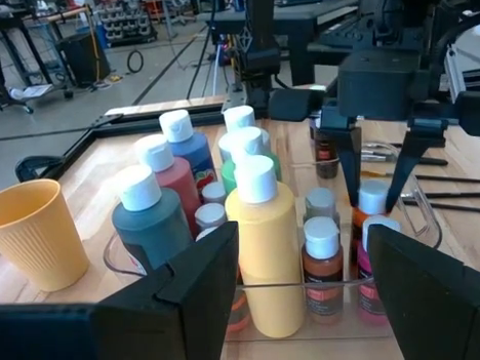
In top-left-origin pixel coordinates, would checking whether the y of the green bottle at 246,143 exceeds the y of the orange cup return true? No
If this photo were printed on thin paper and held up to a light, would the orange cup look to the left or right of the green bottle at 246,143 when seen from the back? Right
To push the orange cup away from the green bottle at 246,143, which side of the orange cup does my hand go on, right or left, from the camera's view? Right
